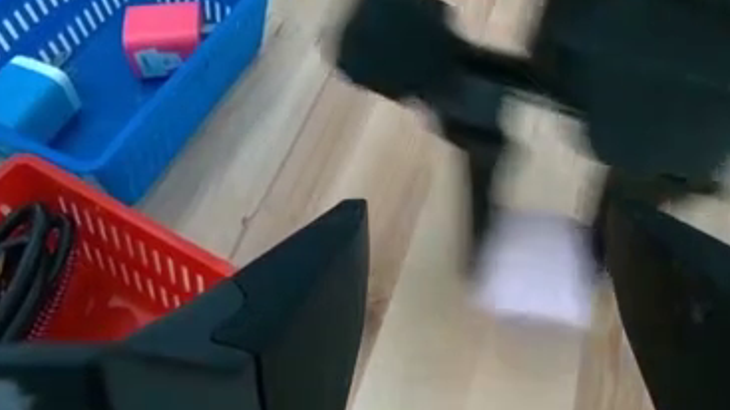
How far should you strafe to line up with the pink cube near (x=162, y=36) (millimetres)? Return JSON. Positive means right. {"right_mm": -156}
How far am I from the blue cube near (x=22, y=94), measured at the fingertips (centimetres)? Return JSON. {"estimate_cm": 28.8}
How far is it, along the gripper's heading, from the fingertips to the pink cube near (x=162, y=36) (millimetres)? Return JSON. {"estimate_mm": 237}
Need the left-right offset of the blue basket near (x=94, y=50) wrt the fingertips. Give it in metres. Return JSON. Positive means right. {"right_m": -0.209}
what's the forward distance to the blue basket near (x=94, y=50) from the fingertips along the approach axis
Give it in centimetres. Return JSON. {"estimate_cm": 26.4}
